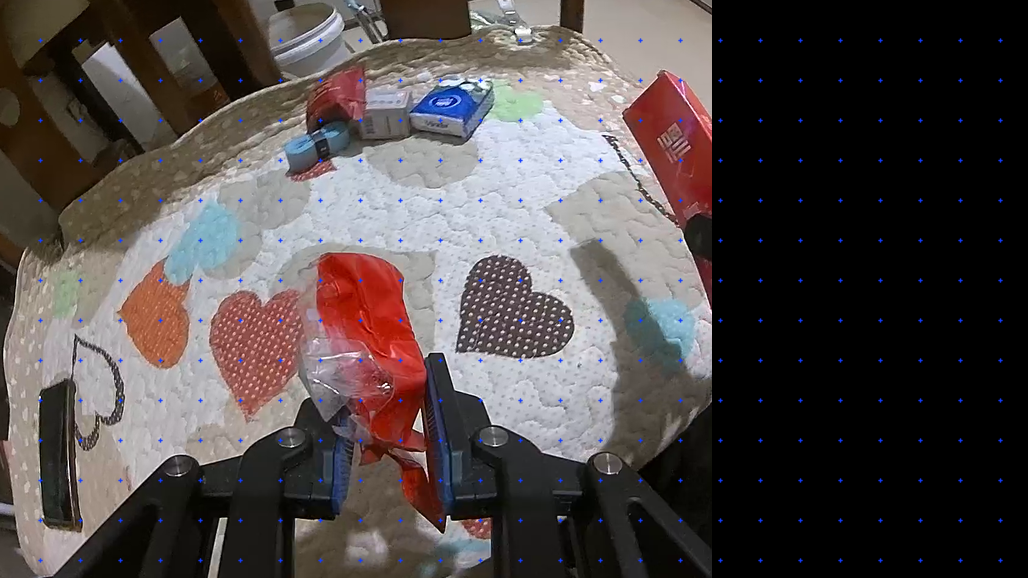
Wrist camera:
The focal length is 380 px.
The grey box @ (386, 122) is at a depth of 30.5 cm.
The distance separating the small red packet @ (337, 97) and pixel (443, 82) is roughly 10.1 cm.
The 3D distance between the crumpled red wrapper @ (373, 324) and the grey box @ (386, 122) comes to 25.7 cm.
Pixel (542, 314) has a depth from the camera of 20.8 cm.
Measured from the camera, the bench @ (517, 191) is 25.4 cm away.
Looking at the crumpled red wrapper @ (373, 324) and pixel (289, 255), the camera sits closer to the crumpled red wrapper @ (373, 324).
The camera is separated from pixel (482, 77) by 33.5 cm.
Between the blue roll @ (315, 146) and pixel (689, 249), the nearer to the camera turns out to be pixel (689, 249).
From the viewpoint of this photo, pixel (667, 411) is 16.4 cm away.
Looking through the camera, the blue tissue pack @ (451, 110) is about 27.7 cm away.
